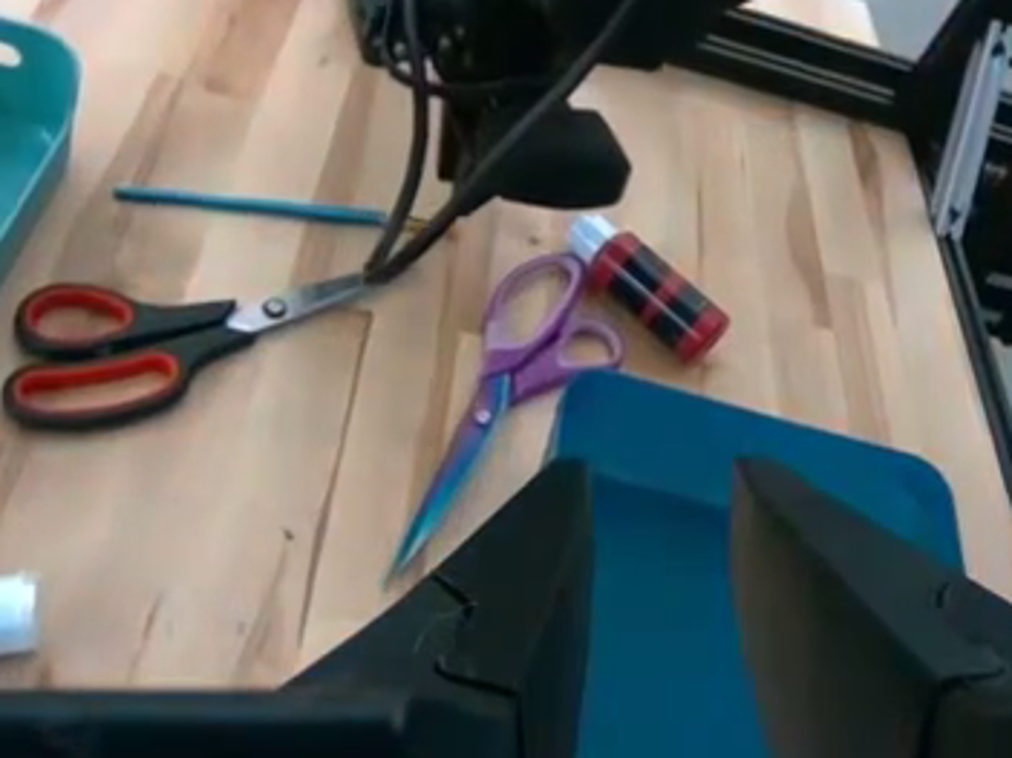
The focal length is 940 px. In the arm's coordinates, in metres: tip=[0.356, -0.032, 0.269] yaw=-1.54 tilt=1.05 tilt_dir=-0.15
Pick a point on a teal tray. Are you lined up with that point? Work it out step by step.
Teal tray: at (681, 623)
Where the gripper would land if it went straight down: below the image
Gap right in the image ~ 0.124 m
Gap up in the image ~ 0.105 m
Image right, in the arm's axes = (cos(yaw), sin(yaw)) = (cos(-1.54), sin(-1.54)) = (0.031, -1.000)
Image up, in the arm's axes = (-sin(yaw), cos(yaw)) = (1.000, 0.031)
Move = gap right * image right + gap up * image up = 0.124 * (0.031, -1.000) + 0.105 * (1.000, 0.031) = (0.109, -0.121) m
Target = tip + move = (0.356, -0.032) + (0.109, -0.121) = (0.465, -0.153) m
Length of the move = sqrt(0.109**2 + (-0.121)**2) = 0.163 m
Lined up (within 0.02 m)? 0.163 >= 0.02, so no
